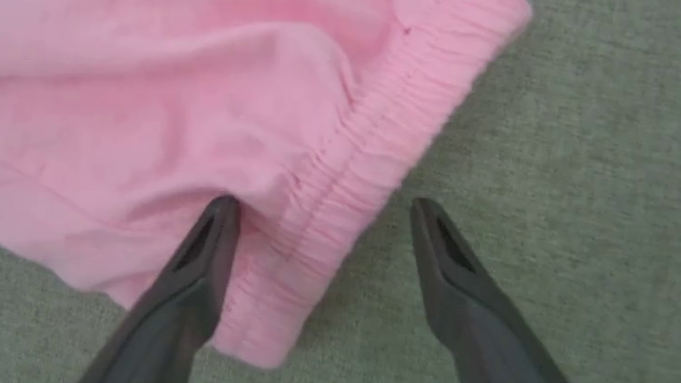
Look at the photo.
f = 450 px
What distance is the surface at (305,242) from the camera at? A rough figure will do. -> 11cm
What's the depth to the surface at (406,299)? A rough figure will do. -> 13cm
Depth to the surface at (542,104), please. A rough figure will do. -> 13cm
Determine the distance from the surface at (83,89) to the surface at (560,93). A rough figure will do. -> 14cm
